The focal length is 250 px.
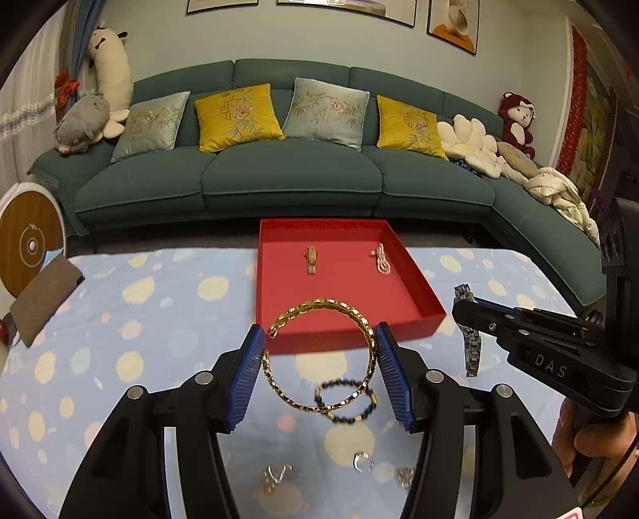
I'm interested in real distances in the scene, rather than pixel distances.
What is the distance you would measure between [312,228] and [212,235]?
843 millimetres

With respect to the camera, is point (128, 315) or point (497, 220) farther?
point (497, 220)

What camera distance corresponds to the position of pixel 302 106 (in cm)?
108.0

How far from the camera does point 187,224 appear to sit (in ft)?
3.843

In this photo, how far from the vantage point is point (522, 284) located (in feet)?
1.439

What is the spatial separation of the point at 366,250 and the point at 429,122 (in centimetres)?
123.5

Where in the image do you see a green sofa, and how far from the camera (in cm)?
[280,172], 85.4 cm

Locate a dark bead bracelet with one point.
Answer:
(343, 420)

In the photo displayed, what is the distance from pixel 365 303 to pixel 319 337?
120 millimetres

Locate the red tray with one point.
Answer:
(357, 335)

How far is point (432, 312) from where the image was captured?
32.1 centimetres

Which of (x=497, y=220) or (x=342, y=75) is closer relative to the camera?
(x=497, y=220)

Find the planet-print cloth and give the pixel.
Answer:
[140, 319]

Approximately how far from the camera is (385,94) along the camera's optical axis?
1231 millimetres

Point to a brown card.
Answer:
(44, 296)

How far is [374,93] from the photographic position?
4.009 ft

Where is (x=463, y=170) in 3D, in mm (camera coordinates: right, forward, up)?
(761, 1092, 522)

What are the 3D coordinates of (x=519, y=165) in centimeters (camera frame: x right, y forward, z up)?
(141.7, 122.4, 73.1)

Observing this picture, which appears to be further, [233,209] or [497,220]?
[497,220]

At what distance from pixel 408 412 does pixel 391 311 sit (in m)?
0.300

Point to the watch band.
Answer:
(472, 351)

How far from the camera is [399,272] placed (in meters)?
0.415

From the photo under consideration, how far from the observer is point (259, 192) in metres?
0.843
